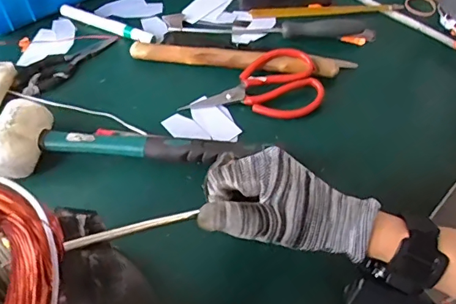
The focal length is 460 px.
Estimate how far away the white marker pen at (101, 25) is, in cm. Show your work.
Opposite edges: (59, 9), (153, 40)
Real size parallel to the image plane ≈ 13.0 cm
Apparent size = √((153 − 59)² + (40 − 9)²) = 99 px
Distance from the camera = focal length × real size ÷ apparent size = 460 × 13.0 ÷ 99 = 60.4 cm
